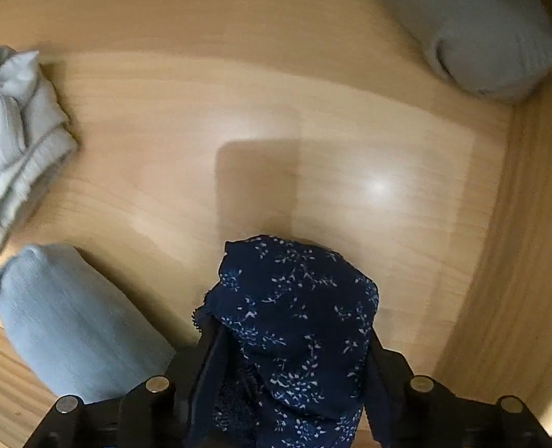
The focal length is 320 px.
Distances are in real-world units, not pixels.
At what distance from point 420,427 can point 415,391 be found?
11 mm

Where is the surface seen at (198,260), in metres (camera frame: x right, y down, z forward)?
(-0.034, 0.015, 0.134)

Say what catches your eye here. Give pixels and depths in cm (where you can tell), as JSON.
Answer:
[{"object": "navy underwear", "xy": [306, 330], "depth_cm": 8.9}, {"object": "drawer", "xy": [548, 254]}]

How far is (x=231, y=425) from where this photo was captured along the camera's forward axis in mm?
99

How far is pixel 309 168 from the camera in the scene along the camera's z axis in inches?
4.94

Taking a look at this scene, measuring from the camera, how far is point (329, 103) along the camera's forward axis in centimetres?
12.0

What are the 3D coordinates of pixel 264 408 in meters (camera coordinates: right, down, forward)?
(-0.004, 0.059, 0.090)

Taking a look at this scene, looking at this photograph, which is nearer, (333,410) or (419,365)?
(333,410)

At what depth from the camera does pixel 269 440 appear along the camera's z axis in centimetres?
9.1

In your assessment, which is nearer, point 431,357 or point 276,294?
point 276,294

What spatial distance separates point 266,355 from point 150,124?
10.1 centimetres

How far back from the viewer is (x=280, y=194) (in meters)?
0.128

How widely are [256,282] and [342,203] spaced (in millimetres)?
54

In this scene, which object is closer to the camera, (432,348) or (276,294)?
(276,294)

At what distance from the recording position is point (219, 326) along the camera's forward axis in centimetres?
9.9

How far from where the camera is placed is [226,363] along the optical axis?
3.81 inches

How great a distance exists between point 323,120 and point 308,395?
100 millimetres

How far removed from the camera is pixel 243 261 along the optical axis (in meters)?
0.100
